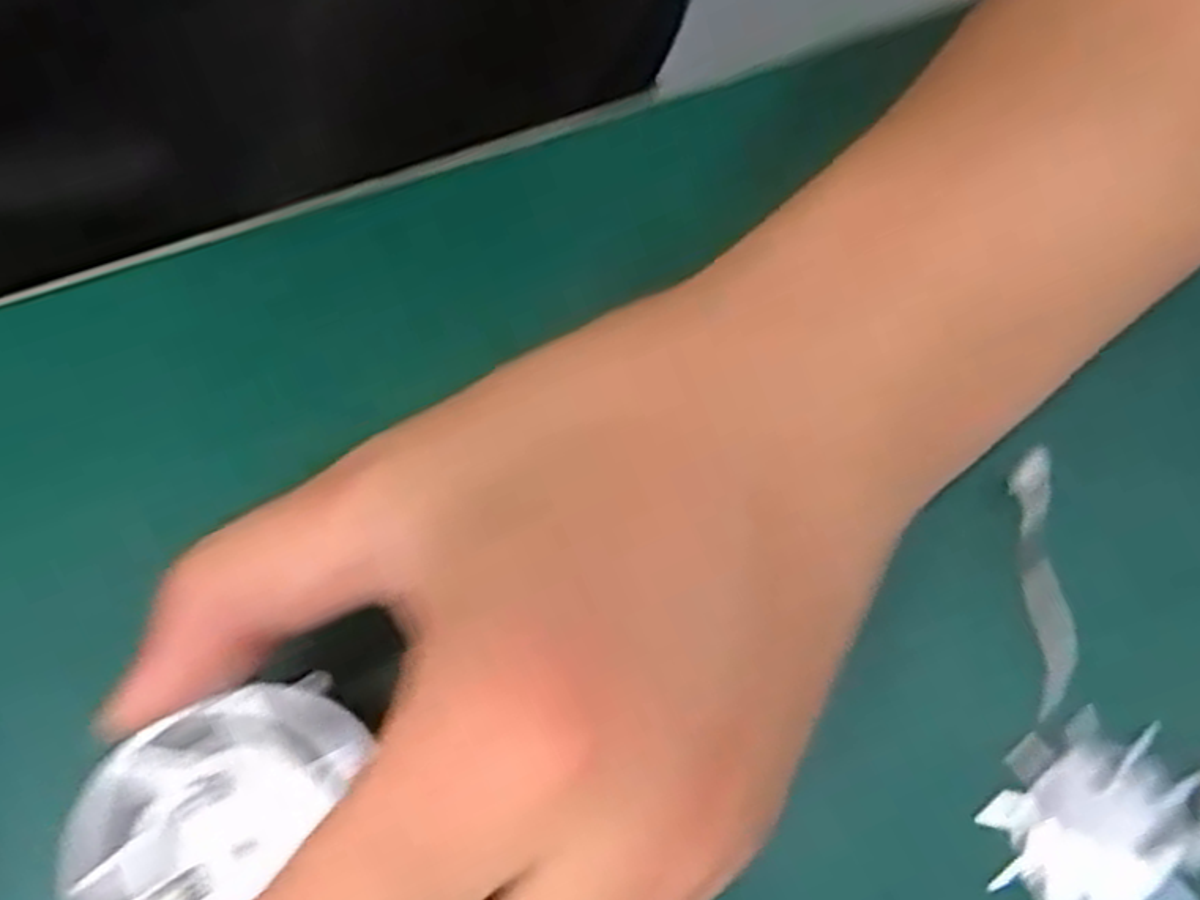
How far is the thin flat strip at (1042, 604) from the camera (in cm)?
22.2
